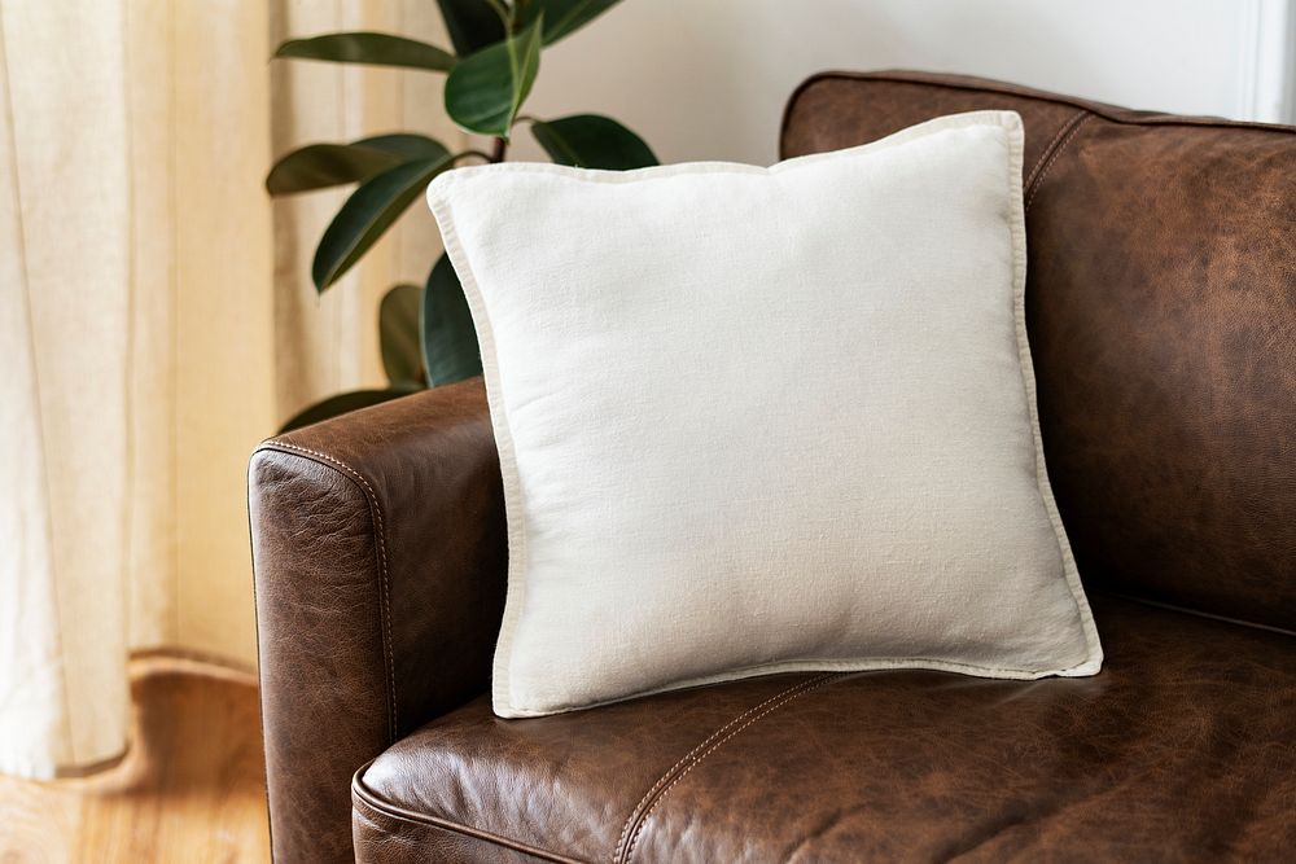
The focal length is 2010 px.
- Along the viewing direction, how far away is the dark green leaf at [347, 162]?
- 189.2 centimetres
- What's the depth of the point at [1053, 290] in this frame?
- 159.5 centimetres
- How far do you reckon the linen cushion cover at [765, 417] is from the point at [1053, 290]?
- 32.4 centimetres
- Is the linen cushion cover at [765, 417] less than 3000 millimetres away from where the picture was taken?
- yes
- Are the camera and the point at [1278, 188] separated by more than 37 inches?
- yes
